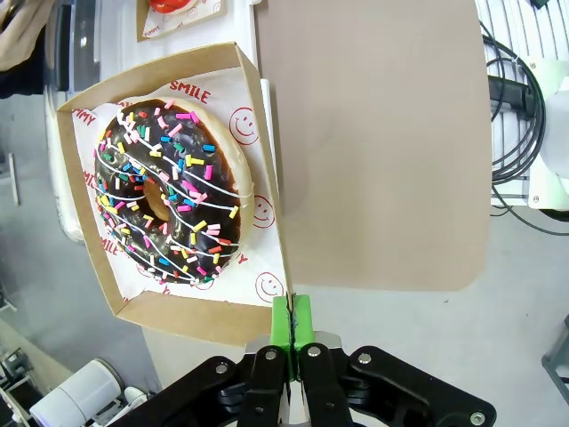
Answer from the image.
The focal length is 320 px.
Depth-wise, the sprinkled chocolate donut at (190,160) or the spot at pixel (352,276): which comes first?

The sprinkled chocolate donut at (190,160)

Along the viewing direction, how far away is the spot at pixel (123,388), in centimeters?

240.3cm

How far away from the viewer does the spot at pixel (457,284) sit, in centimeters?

35.6cm

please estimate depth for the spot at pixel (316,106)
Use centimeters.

36.0cm

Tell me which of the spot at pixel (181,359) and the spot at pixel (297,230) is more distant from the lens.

The spot at pixel (181,359)

